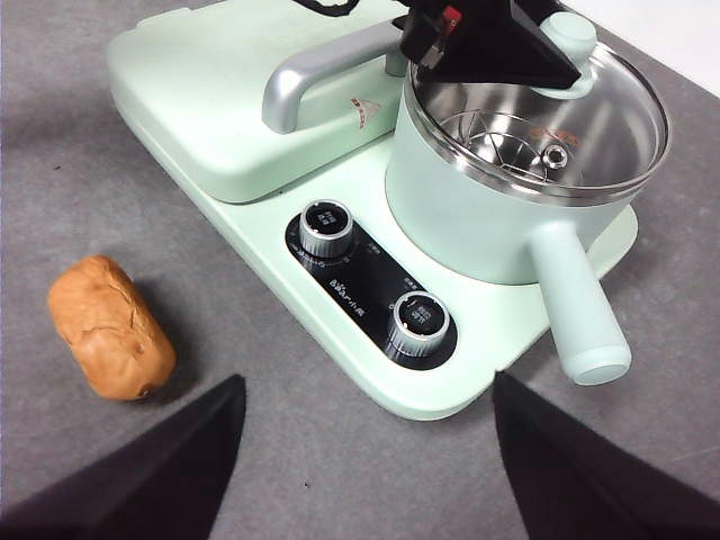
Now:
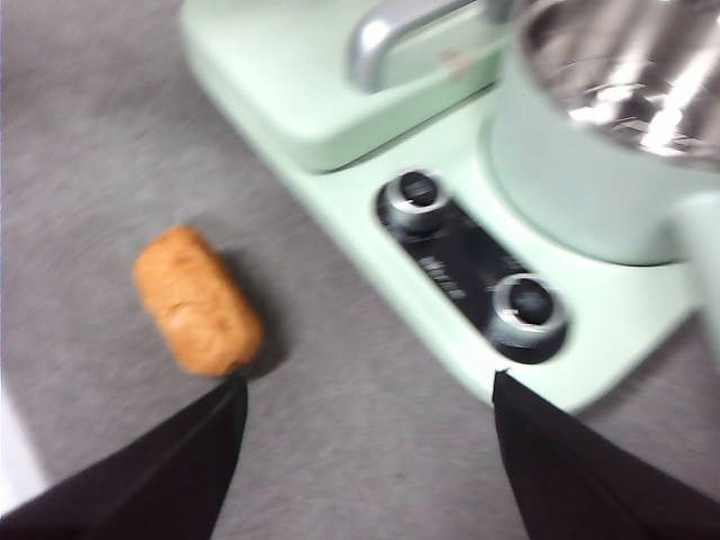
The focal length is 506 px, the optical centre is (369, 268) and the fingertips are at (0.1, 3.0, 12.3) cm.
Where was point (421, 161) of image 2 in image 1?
[331, 194]
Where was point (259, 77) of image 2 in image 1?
[181, 114]
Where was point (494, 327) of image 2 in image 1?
[393, 340]
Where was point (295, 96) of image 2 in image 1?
[215, 133]
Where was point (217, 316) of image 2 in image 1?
[131, 341]
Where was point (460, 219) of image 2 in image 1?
[364, 246]
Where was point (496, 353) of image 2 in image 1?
[394, 364]
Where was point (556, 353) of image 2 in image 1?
[443, 360]
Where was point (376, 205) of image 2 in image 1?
[289, 233]
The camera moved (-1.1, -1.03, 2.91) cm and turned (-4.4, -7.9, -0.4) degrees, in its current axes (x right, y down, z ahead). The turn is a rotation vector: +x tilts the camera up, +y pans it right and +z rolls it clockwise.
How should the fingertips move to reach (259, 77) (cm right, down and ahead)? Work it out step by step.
Match in image 1: (181, 114)
Lens distortion: small
Corrected for the turn = (181, 114) rotated by (4.4, 7.9, 0.4) degrees = (254, 77)
Shift in x = 254 - 259 = -5 px, too small to triangulate
Estimated depth ≈ 30.8 cm
Right of the camera = (x - centre x) · depth / focal length = (259 - 369) · 30.8 / 506 = -6.7 cm
Down from the camera = (y - centre y) · depth / focal length = (77 - 268) · 30.8 / 506 = -11.6 cm
From the fingertips = (right, down, depth) - fingertips = (-6.7, -11.6, 30.8) - (0.1, 3.0, 12.3) = (-6.8, -14.6, 18.5) cm
Between the fingers? no
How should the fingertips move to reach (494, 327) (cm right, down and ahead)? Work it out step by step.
Match in image 1: (393, 340)
Lens distortion: small
Corrected for the turn = (393, 340) rotated by (4.4, 7.9, 0.4) degrees = (463, 302)
Shift in x = 463 - 494 = -31 px
Pixels from centre = 463 - 369 = 94 px
Depth = (focal length · move right - pixels from centre · move ahead) / shift = (506 · (-1.1) - 94 · 2.91) / (-31) = (-556.6 - 273.54) / (-31) = -830.14 / (-31) = 26.8 cm
Right of the camera = (x - centre x) · depth / focal length = (494 - 369) · 26.8 / 506 = 6.6 cm
Down from the camera = (y - centre y) · depth / focal length = (327 - 268) · 26.8 / 506 = 3.1 cm
From the fingertips = (right, down, depth) - fingertips = (6.6, 3.1, 26.8) - (0.1, 3.0, 12.3) = (6.5, 0.1, 14.5) cm
Between the fingers? no
